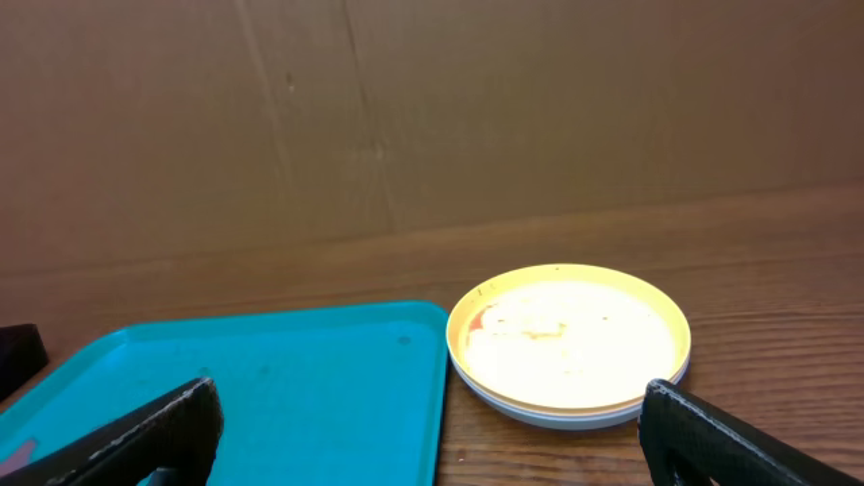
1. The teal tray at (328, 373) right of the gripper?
no
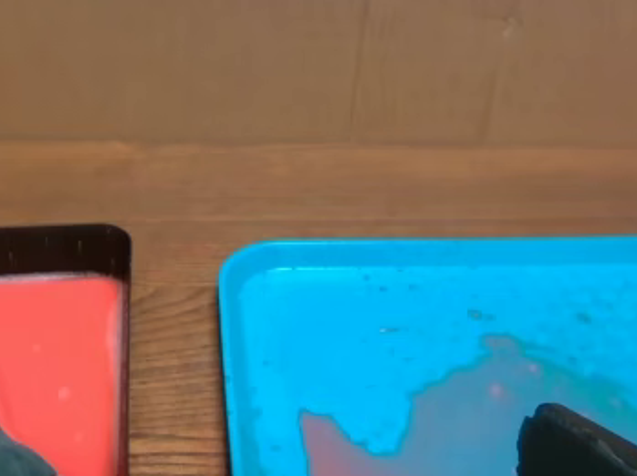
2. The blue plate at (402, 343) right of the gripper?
yes
